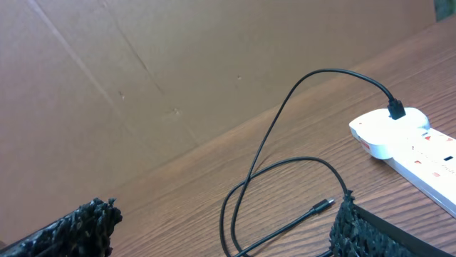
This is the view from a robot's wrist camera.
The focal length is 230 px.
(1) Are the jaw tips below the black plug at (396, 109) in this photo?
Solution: Yes.
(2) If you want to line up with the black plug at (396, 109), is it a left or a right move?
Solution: Should be right.
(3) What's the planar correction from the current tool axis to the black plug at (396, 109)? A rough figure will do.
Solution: You'd move 20 centimetres to the right and 2 centimetres down.
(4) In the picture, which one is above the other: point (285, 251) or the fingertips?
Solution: In the picture, the fingertips are above point (285, 251).
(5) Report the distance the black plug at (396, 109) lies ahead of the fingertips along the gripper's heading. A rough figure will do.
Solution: Approx. 18 centimetres.
